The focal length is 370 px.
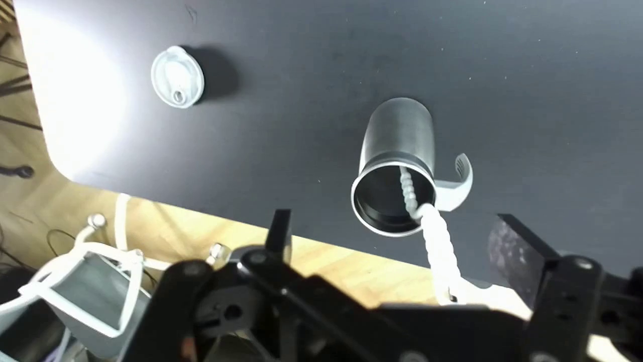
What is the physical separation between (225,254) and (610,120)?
5.292 feet

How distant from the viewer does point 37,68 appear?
655 mm

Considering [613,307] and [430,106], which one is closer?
[613,307]

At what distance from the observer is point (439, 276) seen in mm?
297

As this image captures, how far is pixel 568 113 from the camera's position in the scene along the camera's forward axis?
509 mm

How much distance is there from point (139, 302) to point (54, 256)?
778mm

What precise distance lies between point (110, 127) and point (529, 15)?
27.37 inches

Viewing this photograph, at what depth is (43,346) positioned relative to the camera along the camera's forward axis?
1.766 meters

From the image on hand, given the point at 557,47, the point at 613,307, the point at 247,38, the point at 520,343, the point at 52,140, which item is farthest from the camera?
the point at 52,140

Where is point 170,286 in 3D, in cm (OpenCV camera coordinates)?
(-4.1, 2.8, 9.9)

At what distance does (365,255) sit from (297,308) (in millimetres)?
1565

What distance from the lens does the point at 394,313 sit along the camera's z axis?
9.1 centimetres

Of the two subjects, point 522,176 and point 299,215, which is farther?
point 299,215

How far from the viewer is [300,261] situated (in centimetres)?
171.3

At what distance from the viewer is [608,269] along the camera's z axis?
0.602 metres

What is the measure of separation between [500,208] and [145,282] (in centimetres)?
186.4

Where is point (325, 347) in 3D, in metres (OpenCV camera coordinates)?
(0.000, 0.037, 0.083)

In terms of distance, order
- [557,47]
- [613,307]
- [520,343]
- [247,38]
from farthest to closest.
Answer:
[247,38]
[557,47]
[613,307]
[520,343]

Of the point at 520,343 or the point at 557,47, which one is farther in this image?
the point at 557,47

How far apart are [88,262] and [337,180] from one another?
4.804 feet

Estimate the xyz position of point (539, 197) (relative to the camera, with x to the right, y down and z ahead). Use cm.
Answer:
(33.4, 2.3, 57.0)

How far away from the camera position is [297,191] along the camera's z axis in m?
0.655

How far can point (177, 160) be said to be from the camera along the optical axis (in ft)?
2.232
